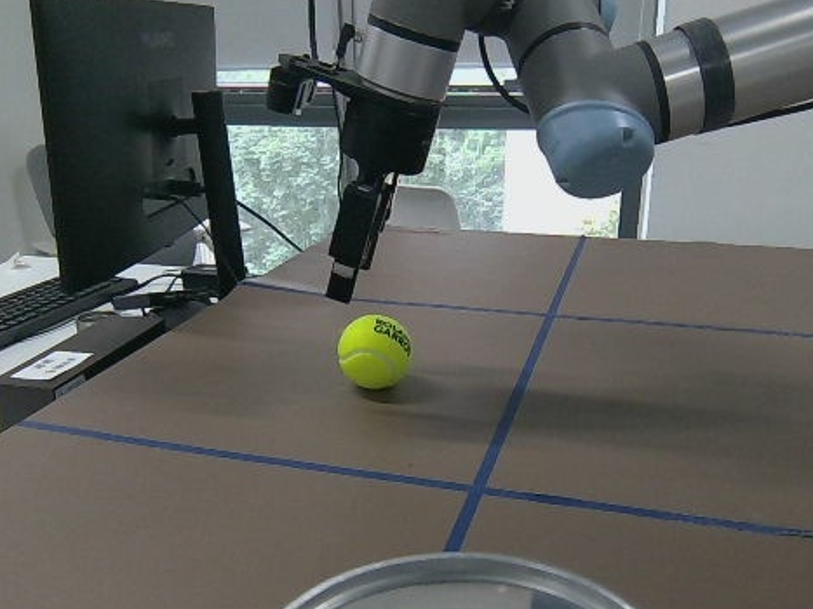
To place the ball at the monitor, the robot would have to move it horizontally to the left in the image.
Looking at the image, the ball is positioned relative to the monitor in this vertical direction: down.
